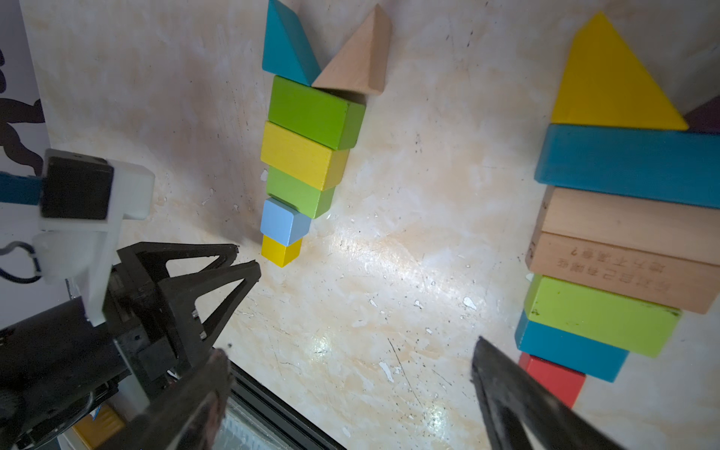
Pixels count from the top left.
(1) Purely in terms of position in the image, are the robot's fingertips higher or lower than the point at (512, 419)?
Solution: Higher.
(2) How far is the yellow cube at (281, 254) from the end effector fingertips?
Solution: About 14.0 cm.
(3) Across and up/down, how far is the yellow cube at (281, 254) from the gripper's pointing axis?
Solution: 6.3 cm left and 3.6 cm down.
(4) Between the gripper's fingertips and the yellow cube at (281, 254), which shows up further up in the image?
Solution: The yellow cube at (281, 254).
